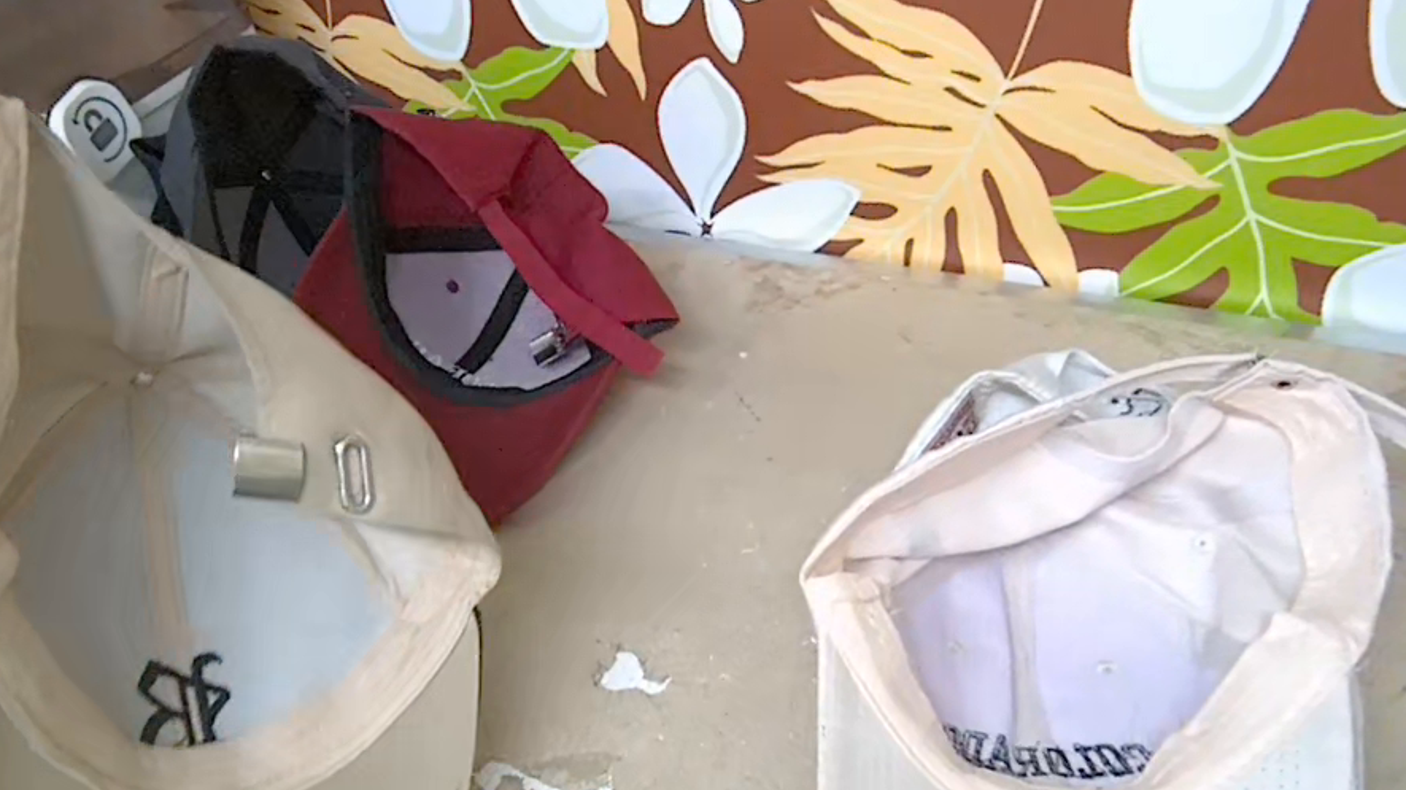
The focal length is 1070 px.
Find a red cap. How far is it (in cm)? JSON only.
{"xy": [472, 280], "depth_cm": 67.9}
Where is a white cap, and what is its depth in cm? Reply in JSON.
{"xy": [1096, 592], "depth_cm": 45.9}
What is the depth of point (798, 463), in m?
0.567
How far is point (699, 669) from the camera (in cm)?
48.3
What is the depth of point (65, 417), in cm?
29.4
